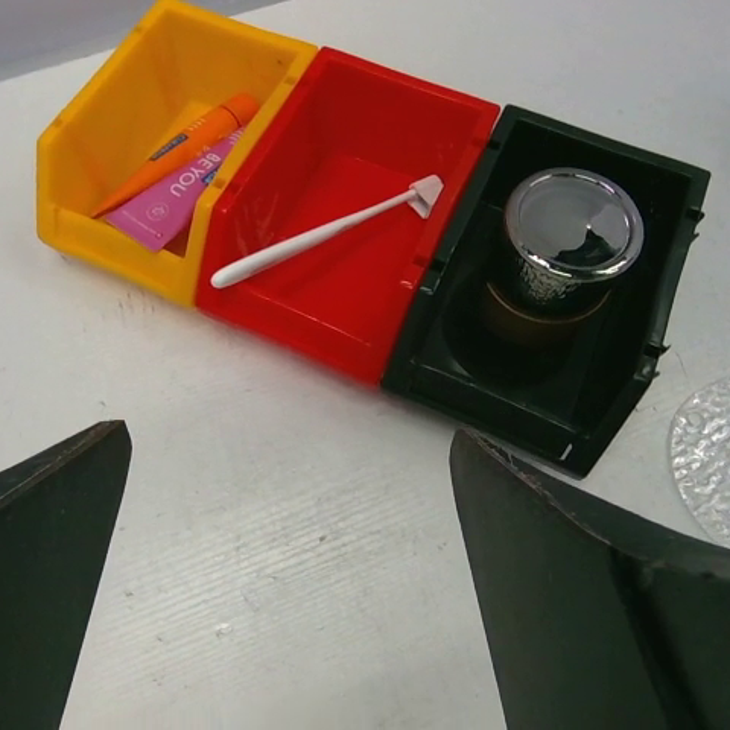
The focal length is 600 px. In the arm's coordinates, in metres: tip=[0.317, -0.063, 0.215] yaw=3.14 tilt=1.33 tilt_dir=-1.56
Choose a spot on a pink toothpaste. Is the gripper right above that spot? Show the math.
Pink toothpaste: at (160, 212)
Where the gripper would land: (313, 557)
Offset right in the image ≈ -0.096 m
Offset up in the image ≈ 0.199 m
Image right, in the arm's axes = (cos(yaw), sin(yaw)) = (cos(3.14), sin(3.14)) = (-1.000, 0.002)
Image up, in the arm's axes = (-sin(yaw), cos(yaw)) = (-0.002, -1.000)
Move = offset right * image right + offset up * image up = -0.096 * (-1.000, 0.002) + 0.199 * (-0.002, -1.000) = (0.096, -0.199) m
Target = tip + move = (0.317, -0.063) + (0.096, -0.199) = (0.413, -0.262) m
Length of the move = sqrt(0.096^2 + (-0.199)^2) = 0.221 m
Lined up (within 0.02 m)? 0.221 >= 0.02, so no
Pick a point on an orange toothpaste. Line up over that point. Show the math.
Orange toothpaste: at (230, 114)
Where the gripper would land: (313, 557)
Offset right in the image ≈ -0.059 m
Offset up in the image ≈ 0.288 m
Image right, in the arm's axes = (cos(yaw), sin(yaw)) = (cos(3.14), sin(3.14)) = (-1.000, 0.002)
Image up, in the arm's axes = (-sin(yaw), cos(yaw)) = (-0.002, -1.000)
Move = offset right * image right + offset up * image up = -0.059 * (-1.000, 0.002) + 0.288 * (-0.002, -1.000) = (0.058, -0.288) m
Target = tip + move = (0.317, -0.063) + (0.058, -0.288) = (0.375, -0.351) m
Length of the move = sqrt(0.058^2 + (-0.288)^2) = 0.294 m
Lined up to begin with (within 0.02 m)? 0.294 >= 0.02, so no
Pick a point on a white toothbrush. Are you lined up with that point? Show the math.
White toothbrush: at (423, 190)
Where the gripper would land: (313, 557)
Offset right in the image ≈ 0.073 m
Offset up in the image ≈ 0.235 m
Image right, in the arm's axes = (cos(yaw), sin(yaw)) = (cos(3.14), sin(3.14)) = (-1.000, 0.002)
Image up, in the arm's axes = (-sin(yaw), cos(yaw)) = (-0.002, -1.000)
Move = offset right * image right + offset up * image up = 0.073 * (-1.000, 0.002) + 0.235 * (-0.002, -1.000) = (-0.073, -0.235) m
Target = tip + move = (0.317, -0.063) + (-0.073, -0.235) = (0.244, -0.298) m
Length of the move = sqrt((-0.073)^2 + (-0.235)^2) = 0.246 m
Lined up (within 0.02 m)? 0.246 >= 0.02, so no
